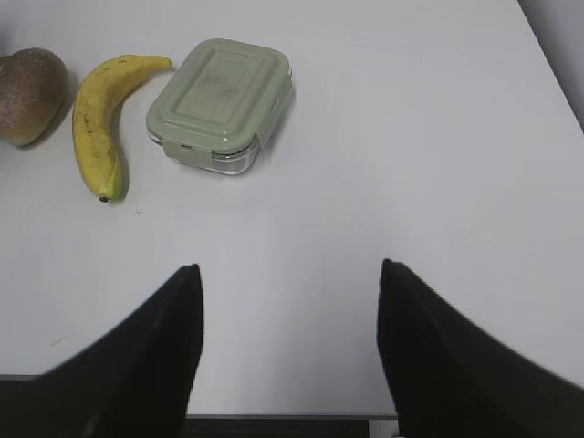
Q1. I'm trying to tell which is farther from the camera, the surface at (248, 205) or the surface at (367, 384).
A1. the surface at (248, 205)

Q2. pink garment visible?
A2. nope

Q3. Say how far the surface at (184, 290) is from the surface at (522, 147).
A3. 0.42m

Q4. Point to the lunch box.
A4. (221, 103)

